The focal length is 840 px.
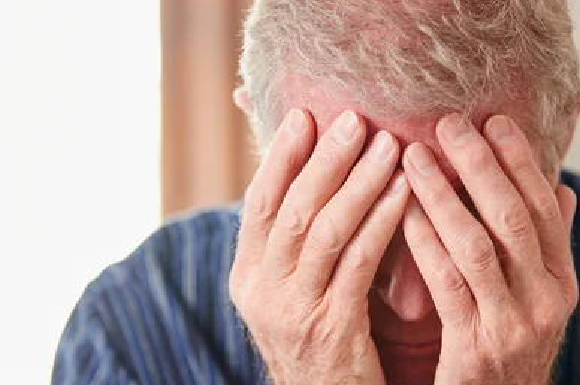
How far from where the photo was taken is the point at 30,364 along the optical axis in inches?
91.5

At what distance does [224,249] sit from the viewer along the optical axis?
3.49 feet

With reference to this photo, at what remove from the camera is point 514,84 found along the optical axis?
30.7 inches

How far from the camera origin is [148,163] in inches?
92.0

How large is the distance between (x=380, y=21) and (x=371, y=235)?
0.19 m

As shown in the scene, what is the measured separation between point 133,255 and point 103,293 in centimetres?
6

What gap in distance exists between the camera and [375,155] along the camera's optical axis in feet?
2.38

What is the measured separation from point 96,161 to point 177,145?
9.4 inches

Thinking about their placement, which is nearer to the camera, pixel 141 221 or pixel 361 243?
pixel 361 243

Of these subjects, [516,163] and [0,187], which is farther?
[0,187]

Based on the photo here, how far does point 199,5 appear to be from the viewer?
2.33m

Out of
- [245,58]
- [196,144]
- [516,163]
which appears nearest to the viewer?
[516,163]

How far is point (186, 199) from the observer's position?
2282mm

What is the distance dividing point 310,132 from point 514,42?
0.21 meters

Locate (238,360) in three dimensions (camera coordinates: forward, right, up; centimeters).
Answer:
(101, -6, -20)

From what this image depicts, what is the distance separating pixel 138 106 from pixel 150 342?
142cm

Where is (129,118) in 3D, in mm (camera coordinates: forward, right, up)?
(2335, -442, 203)

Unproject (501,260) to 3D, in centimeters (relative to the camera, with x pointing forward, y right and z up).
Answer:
(76, 19, -6)

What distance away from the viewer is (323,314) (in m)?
0.78

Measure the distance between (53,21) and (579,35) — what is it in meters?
1.44

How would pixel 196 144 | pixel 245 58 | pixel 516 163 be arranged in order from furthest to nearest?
1. pixel 196 144
2. pixel 245 58
3. pixel 516 163

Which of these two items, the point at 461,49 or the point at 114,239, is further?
the point at 114,239

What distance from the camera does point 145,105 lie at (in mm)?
2334
